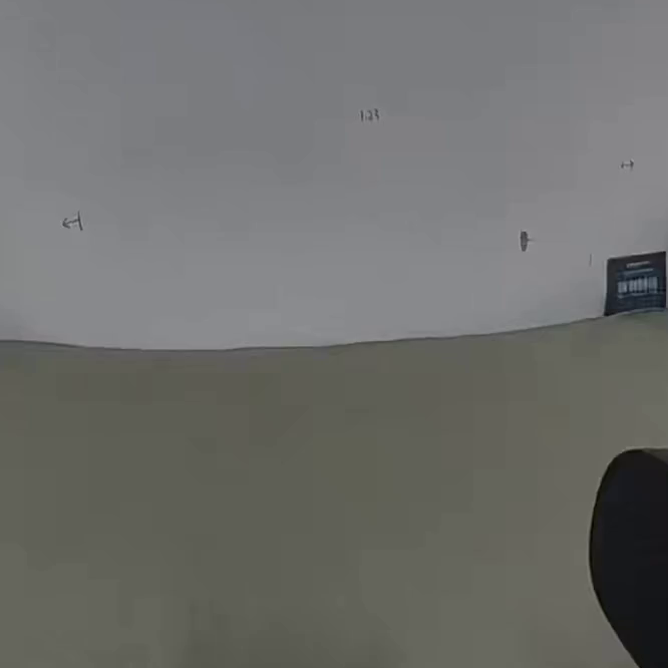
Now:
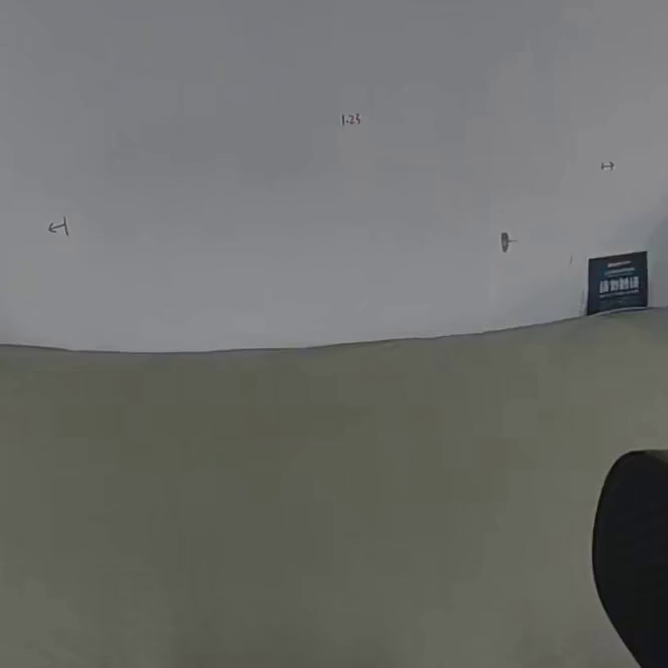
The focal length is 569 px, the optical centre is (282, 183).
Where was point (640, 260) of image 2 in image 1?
[659, 260]
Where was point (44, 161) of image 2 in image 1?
[58, 156]
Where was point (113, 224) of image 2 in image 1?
[128, 219]
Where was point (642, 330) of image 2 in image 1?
[659, 331]
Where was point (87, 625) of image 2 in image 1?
[100, 630]
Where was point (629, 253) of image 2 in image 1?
[648, 253]
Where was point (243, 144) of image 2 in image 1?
[260, 140]
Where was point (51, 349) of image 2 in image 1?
[64, 345]
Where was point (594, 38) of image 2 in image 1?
[614, 35]
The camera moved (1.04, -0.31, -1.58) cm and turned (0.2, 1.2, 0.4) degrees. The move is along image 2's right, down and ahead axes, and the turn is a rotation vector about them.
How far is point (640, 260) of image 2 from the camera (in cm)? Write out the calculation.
Same point in image 1: (659, 260)
Lens distortion: too large to triangulate
Depth by eye: about 120.0 cm
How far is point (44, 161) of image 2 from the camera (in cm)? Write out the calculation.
Same point in image 1: (58, 156)
Lens distortion: too large to triangulate
Depth by eye: about 115.8 cm
